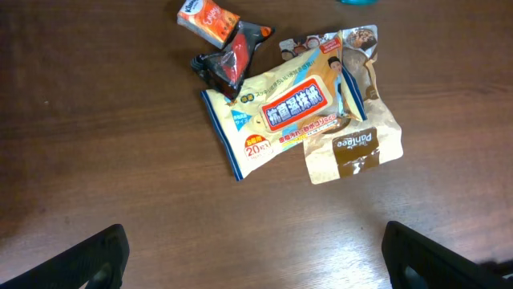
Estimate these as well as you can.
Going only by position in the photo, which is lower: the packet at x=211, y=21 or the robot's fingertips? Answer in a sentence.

In the photo, the robot's fingertips appear lower than the packet at x=211, y=21.

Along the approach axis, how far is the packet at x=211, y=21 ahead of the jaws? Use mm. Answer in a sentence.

The forward offset of the packet at x=211, y=21 from the gripper's fingertips along the gripper's pointing direction is 326mm.

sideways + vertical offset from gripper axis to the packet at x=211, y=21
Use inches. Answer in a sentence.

In the end effector's frame, pointing the fingers straight at the packet at x=211, y=21 calls for a shift of 2.5in to the left and 2.7in up.

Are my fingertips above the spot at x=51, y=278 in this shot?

Yes.

